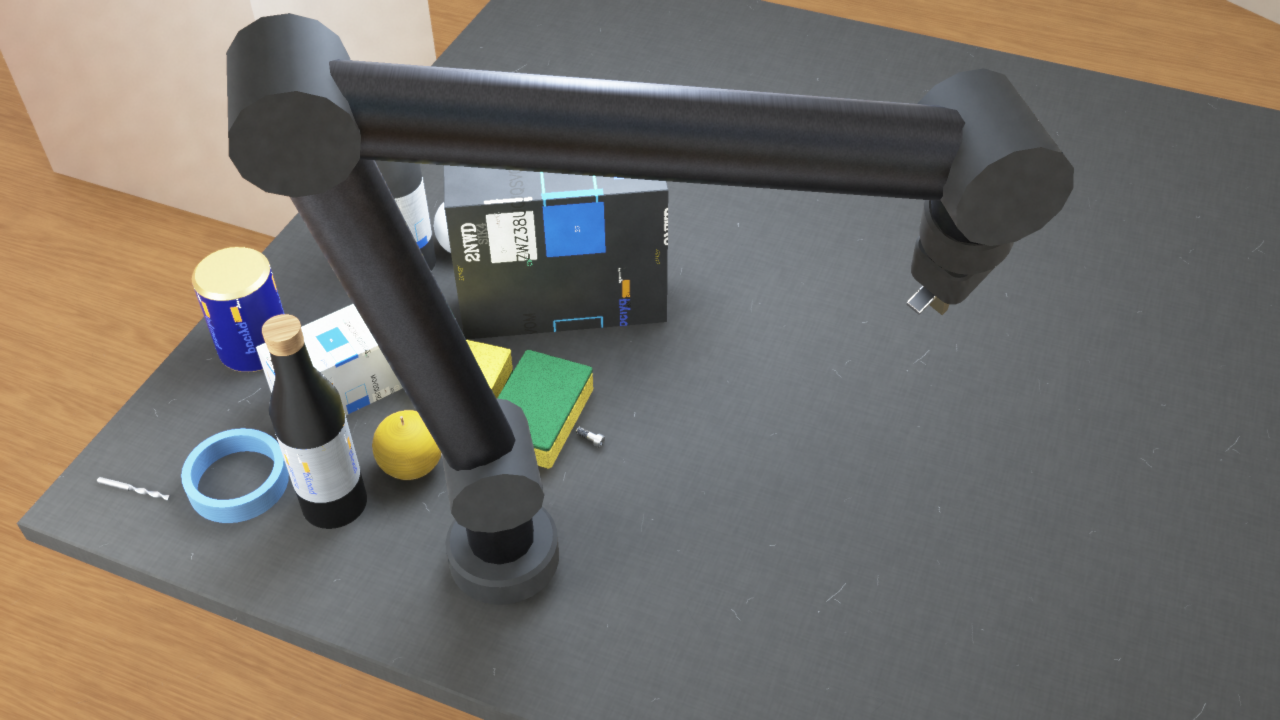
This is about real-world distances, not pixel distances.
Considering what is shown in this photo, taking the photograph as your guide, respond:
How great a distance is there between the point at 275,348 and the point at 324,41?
328 millimetres

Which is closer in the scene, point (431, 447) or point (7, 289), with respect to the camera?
point (431, 447)

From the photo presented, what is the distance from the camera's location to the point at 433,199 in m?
1.476

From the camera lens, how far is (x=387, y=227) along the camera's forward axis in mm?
815

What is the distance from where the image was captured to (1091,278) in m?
1.379

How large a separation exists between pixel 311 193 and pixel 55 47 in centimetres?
190.0

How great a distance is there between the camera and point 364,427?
1.244 meters

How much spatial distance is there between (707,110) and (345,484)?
0.549 metres

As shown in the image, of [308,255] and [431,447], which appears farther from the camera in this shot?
[308,255]

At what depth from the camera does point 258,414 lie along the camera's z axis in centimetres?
125.7

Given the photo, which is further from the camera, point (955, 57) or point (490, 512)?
point (955, 57)

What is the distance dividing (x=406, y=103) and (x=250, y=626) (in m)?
0.583

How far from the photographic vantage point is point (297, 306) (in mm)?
1359

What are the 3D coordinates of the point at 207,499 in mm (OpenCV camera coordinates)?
(-391, 126, 1157)

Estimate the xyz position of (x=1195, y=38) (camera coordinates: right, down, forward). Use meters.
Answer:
(1.284, -0.743, 2.959)

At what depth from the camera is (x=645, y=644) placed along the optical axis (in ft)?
3.543

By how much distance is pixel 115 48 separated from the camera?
2.302m

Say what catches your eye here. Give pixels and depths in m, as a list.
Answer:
- box [555,250]: 1.247 m
